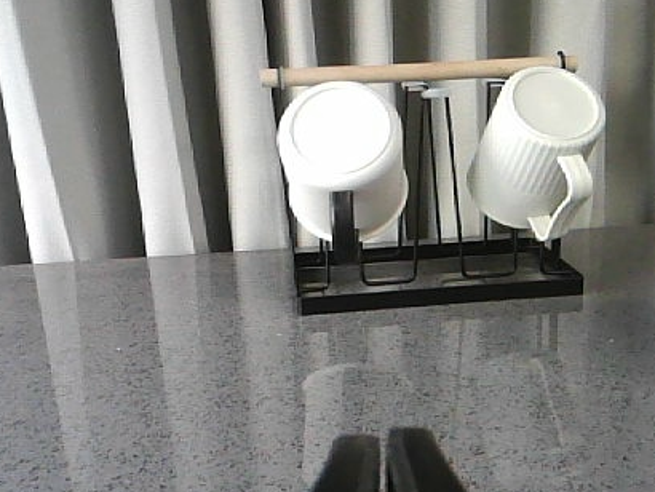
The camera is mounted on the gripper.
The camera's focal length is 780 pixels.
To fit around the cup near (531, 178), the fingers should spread 8.1 centimeters.
